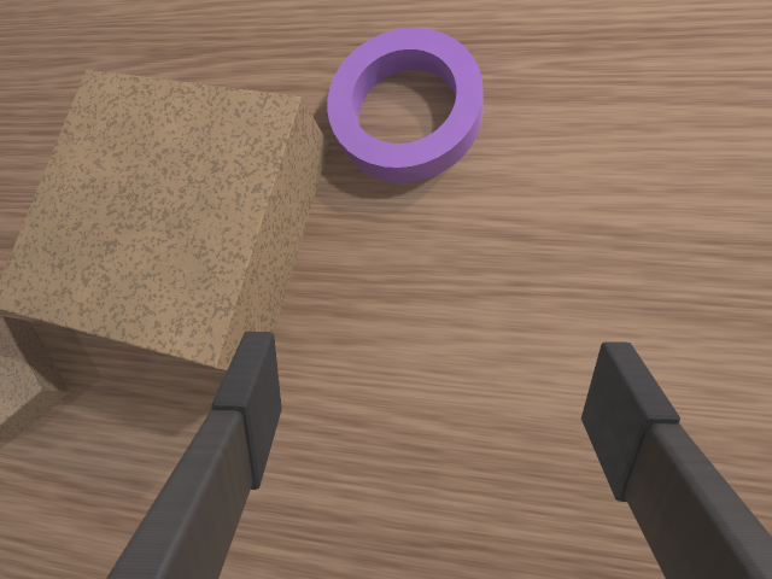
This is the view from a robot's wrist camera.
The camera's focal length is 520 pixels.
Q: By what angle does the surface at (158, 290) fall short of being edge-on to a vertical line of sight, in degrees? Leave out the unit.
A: 90
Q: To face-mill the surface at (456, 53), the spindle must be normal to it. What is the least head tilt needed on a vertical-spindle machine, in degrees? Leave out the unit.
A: 0
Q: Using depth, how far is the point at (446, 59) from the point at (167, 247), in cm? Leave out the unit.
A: 23.2
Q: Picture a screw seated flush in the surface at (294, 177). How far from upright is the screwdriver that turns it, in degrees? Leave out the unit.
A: 90
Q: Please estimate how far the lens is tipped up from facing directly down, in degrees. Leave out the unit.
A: 17
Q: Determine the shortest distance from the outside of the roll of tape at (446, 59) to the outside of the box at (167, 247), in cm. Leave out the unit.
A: 0.8
